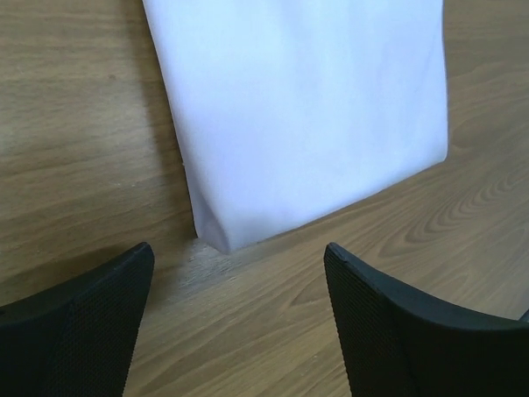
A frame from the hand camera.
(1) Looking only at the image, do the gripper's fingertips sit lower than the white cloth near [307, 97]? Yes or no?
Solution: yes
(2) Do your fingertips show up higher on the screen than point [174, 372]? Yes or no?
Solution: yes
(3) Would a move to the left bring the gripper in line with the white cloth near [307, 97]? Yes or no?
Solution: no
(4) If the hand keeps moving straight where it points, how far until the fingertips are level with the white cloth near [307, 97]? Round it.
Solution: approx. 8 centimeters
